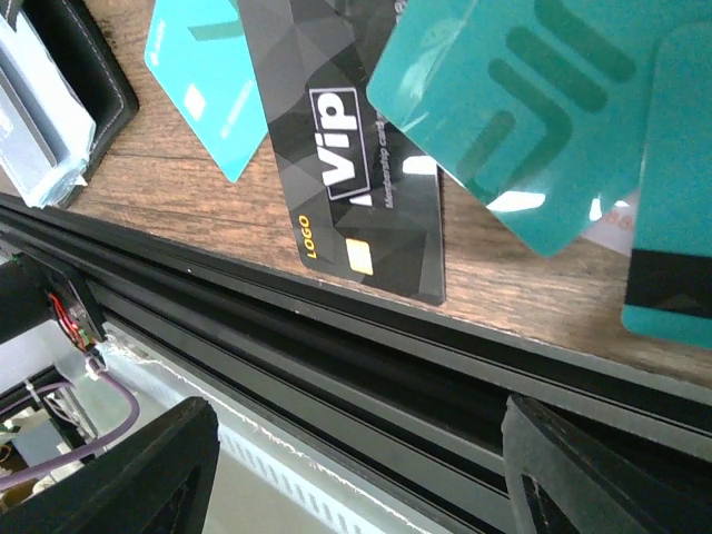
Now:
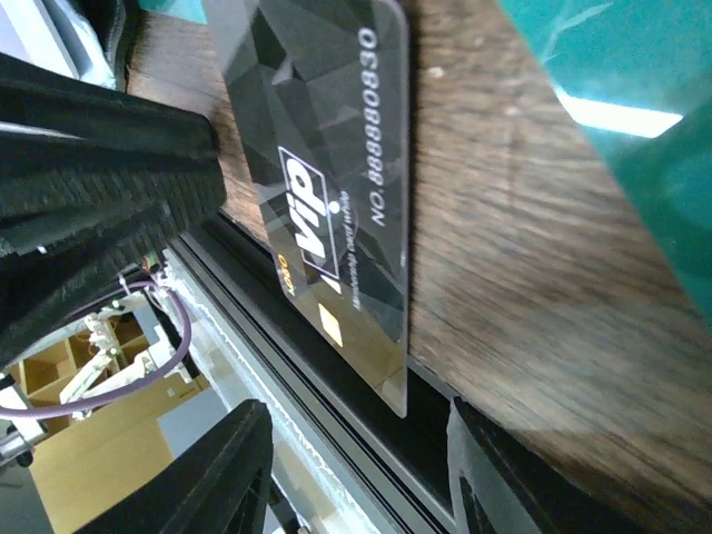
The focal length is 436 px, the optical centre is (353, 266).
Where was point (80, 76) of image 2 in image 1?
[58, 163]
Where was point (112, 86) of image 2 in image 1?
[84, 169]
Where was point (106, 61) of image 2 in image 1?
[88, 149]
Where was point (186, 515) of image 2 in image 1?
on the gripper
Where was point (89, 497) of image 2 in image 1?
out of view
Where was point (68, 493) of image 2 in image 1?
out of view
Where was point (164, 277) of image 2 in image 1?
[98, 356]
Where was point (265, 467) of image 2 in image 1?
on the gripper
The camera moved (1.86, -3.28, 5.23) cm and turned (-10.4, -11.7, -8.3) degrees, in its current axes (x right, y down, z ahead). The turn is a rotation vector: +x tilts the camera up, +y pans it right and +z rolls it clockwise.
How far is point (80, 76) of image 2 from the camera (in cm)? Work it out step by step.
In image 1: (58, 163)
Lens distortion: small
With the camera's turn undone = (58, 163) rotated by (10.4, 11.7, 8.3) degrees = (181, 56)
Parallax in x = 181 − 80 = 101 px
Pixels from centre = 181 − 353 = -172 px
Depth = (focal length × move right − pixels from centre × move ahead) / parallax = (436 × 1.86 − (-172) × 5.23) / 101 = (810.96 − (-899.56)) / 101 = 1710.52 / 101 = 16.9 cm
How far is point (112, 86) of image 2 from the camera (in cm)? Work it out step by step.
In image 1: (84, 169)
Lens distortion: small
With the camera's turn undone = (84, 169) rotated by (10.4, 11.7, 8.3) degrees = (203, 64)
Parallax in x = 203 − 112 = 91 px
Pixels from centre = 203 − 353 = -150 px
Depth = (focal length × move right − pixels from centre × move ahead) / parallax = (436 × 1.86 − (-150) × 5.23) / 91 = (810.96 − (-784.5)) / 91 = 1595.46 / 91 = 17.5 cm
